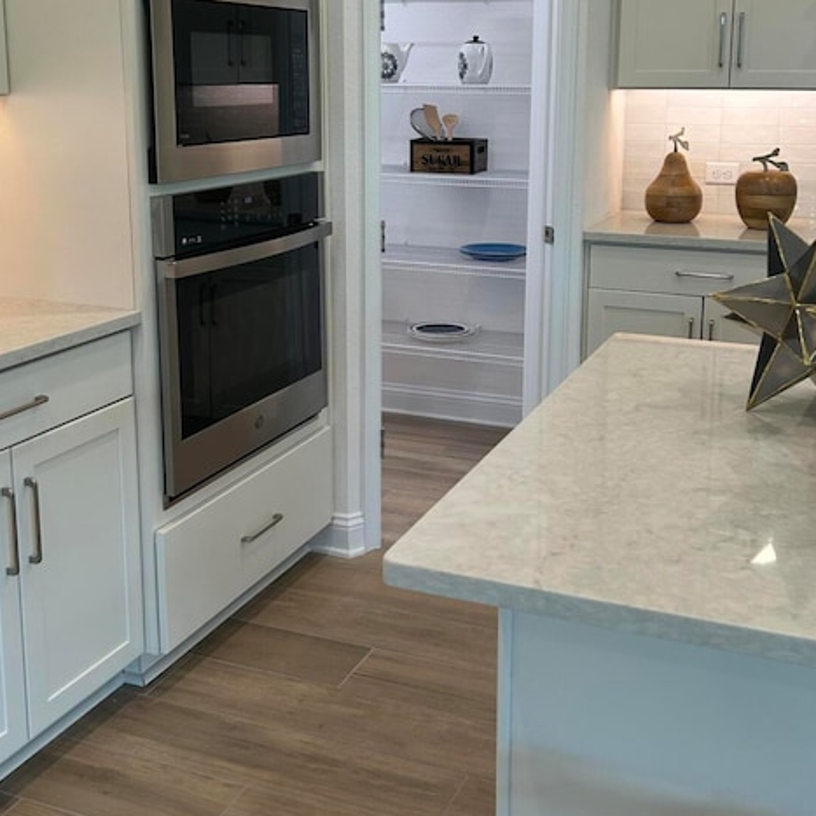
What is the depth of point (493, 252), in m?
4.547
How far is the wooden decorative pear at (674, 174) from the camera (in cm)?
372.5
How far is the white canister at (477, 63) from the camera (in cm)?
446.9
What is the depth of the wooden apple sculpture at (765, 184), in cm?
365.4
